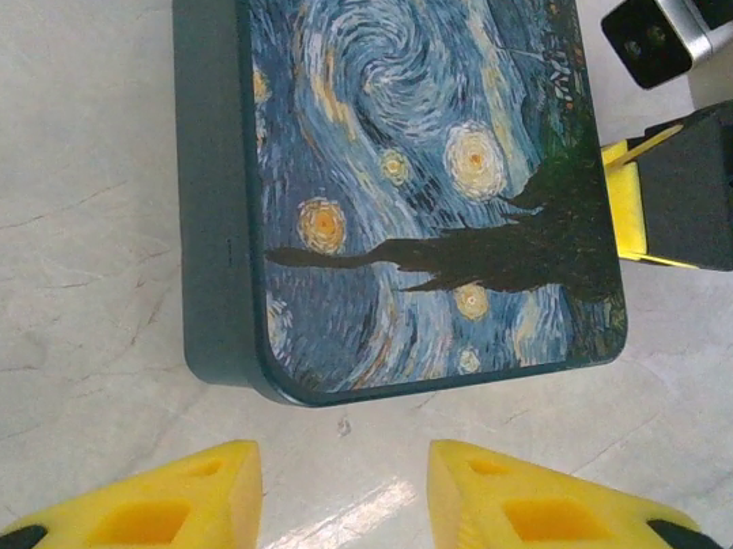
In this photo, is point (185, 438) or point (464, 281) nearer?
point (464, 281)

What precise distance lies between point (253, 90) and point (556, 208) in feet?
0.325

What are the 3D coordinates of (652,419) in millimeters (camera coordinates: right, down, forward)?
(157, 80, 300)

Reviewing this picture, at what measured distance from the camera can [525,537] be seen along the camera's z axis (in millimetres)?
73

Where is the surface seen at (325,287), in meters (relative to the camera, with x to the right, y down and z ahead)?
(-0.009, 0.003, 0.120)

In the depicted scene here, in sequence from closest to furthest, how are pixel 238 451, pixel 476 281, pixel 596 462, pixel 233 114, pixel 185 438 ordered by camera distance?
pixel 238 451 < pixel 233 114 < pixel 476 281 < pixel 185 438 < pixel 596 462

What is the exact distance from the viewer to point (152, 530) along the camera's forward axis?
7.2 centimetres

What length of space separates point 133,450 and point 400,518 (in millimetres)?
104

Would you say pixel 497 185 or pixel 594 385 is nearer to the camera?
pixel 497 185

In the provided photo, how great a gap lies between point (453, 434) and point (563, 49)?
0.153 metres

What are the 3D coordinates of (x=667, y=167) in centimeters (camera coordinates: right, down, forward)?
(11.0, -3.9, 20.0)

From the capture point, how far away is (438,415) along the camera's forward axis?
0.736ft

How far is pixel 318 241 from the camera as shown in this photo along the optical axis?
12.1cm

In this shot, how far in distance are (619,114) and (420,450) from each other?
24.5 centimetres

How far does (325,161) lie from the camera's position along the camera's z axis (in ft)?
0.412

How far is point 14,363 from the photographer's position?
0.484ft

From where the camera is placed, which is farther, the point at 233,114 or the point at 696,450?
the point at 696,450

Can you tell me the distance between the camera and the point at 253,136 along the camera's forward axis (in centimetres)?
11.7

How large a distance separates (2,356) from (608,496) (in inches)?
6.10

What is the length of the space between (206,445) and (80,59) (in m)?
0.134

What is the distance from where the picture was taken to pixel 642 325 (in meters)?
0.310

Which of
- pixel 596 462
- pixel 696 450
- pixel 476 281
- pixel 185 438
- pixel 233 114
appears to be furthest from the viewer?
pixel 696 450

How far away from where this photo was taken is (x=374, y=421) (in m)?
0.207
